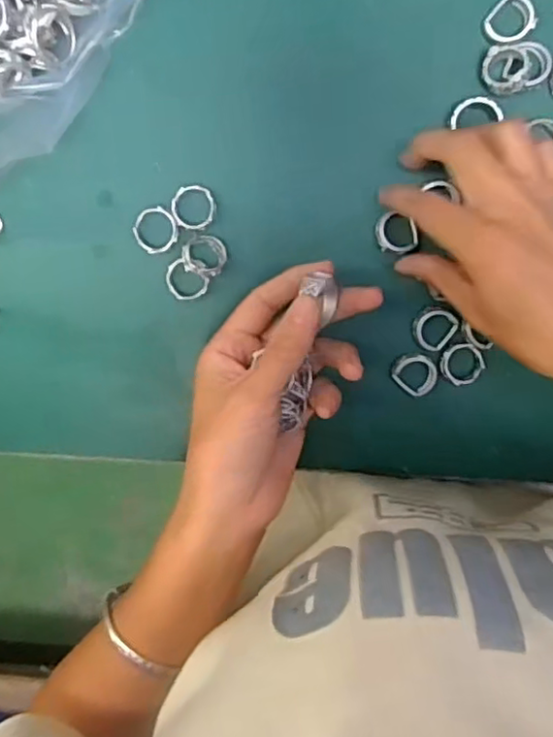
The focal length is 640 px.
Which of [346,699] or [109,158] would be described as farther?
[109,158]

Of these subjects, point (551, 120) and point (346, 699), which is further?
point (551, 120)

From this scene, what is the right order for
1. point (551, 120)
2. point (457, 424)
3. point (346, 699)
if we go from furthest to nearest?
point (457, 424)
point (551, 120)
point (346, 699)

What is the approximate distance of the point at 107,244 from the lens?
0.352 meters

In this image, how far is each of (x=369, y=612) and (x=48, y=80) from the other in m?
0.292

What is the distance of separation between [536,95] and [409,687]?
29.2 cm

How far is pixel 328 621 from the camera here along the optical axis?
0.756ft

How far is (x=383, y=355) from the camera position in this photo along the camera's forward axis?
36.3 centimetres

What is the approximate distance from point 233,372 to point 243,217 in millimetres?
98

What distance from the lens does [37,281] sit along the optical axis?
1.169 feet

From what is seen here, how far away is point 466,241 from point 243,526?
0.168m

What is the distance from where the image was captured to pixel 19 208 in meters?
0.345

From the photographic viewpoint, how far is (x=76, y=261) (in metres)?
0.355

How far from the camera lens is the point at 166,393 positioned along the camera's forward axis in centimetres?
36.6

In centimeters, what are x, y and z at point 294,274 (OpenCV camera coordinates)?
(0.8, -4.7, 31.6)

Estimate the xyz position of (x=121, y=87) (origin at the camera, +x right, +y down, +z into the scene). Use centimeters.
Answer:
(-8.3, -15.1, 33.3)

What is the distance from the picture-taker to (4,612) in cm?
115.5

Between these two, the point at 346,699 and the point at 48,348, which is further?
the point at 48,348

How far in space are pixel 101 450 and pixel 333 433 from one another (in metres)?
0.137

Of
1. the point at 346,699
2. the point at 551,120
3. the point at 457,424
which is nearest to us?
the point at 346,699

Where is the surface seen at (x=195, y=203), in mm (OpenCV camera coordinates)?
(-45, -91, 343)

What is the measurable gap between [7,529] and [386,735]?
108.1 centimetres

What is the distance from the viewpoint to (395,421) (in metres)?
0.371
